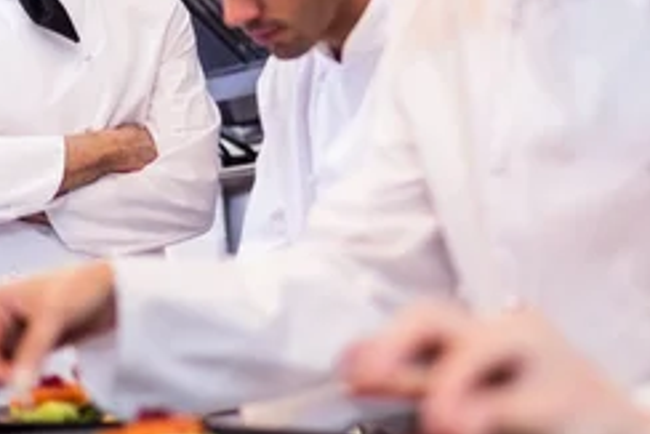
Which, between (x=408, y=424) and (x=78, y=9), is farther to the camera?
(x=78, y=9)

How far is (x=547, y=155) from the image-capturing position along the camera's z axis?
1.62m

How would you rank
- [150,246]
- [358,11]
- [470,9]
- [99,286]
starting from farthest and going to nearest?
[150,246] > [358,11] > [470,9] > [99,286]

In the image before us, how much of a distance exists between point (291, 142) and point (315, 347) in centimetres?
110

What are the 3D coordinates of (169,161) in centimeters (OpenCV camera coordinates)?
(-30, -11, 299)

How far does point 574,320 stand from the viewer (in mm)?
1628

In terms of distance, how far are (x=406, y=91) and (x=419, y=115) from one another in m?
0.05

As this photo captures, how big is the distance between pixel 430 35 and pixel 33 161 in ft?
4.08

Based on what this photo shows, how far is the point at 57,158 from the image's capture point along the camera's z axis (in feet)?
9.56

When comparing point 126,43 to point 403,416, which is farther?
point 126,43

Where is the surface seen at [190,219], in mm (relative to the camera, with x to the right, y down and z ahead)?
(-259, 5, 3014)

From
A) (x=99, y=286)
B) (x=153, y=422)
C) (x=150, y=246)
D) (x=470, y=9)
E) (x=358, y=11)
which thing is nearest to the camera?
(x=153, y=422)

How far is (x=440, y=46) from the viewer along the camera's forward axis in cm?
184

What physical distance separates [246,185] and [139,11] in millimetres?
1592

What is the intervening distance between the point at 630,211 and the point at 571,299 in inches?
4.8

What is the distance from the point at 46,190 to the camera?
2.91 meters

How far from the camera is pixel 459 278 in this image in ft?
5.92

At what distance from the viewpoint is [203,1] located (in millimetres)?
4702

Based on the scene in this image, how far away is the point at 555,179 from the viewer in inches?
63.8

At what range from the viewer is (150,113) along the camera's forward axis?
10.3 feet

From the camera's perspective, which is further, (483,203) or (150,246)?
(150,246)

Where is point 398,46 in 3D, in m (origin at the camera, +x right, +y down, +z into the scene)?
(0.09, -0.21, 1.91)

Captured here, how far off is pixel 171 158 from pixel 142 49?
312 millimetres
